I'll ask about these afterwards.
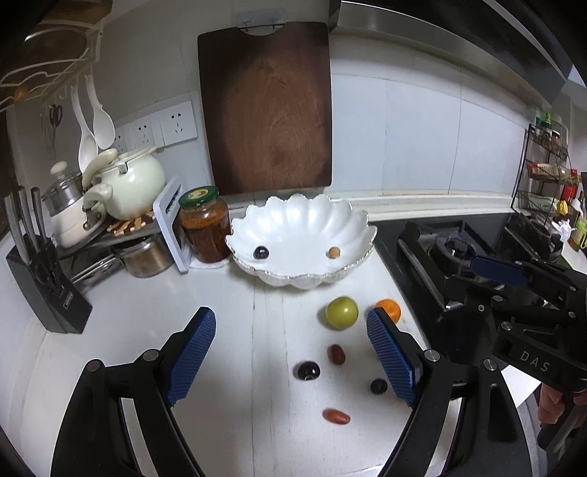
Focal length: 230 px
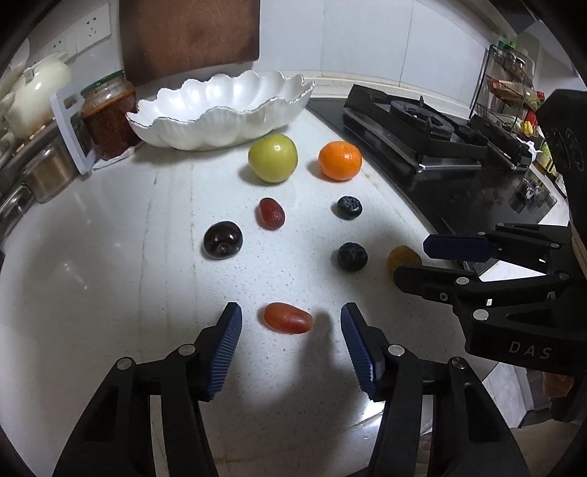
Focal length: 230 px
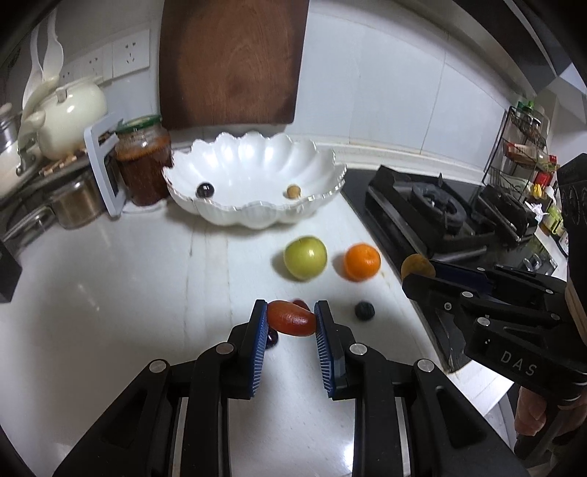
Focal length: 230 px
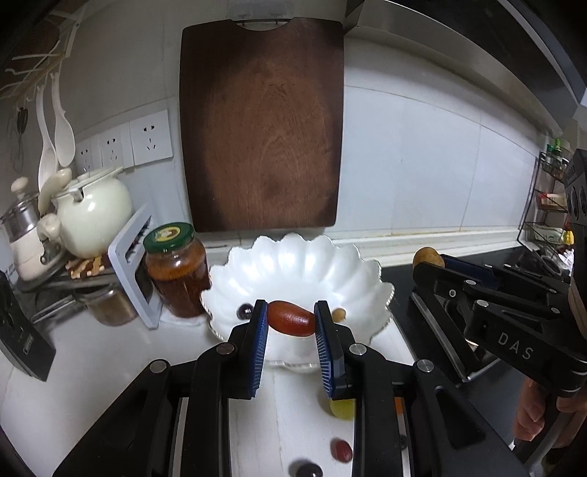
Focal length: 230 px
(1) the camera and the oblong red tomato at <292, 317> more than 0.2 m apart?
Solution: nope
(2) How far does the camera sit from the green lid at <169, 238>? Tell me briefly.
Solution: Depth: 0.289 m.
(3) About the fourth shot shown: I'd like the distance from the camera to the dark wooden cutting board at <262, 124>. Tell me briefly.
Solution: Roughly 0.315 m from the viewpoint.
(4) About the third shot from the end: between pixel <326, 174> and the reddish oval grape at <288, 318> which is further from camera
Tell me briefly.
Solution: Looks like pixel <326, 174>.
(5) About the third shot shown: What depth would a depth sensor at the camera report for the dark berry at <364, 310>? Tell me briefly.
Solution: The dark berry at <364, 310> sits about 0.218 m away.
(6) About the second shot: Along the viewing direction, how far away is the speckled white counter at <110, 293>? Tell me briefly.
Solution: The speckled white counter at <110, 293> sits about 0.139 m away.
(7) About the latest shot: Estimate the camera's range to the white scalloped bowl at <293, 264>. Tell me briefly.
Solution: Estimated at 0.441 m.
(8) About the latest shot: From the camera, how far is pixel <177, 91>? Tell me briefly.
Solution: Maybe 0.280 m.
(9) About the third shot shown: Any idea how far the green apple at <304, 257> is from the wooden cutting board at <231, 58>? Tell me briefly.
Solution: Looks like 0.375 m.
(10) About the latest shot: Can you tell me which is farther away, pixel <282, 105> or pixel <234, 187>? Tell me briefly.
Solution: Pixel <234, 187> is more distant.
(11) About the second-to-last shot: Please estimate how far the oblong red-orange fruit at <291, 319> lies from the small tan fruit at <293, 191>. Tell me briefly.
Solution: 0.266 m
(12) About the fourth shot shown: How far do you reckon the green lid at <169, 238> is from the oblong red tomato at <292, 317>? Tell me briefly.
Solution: Around 0.252 m, point to point.
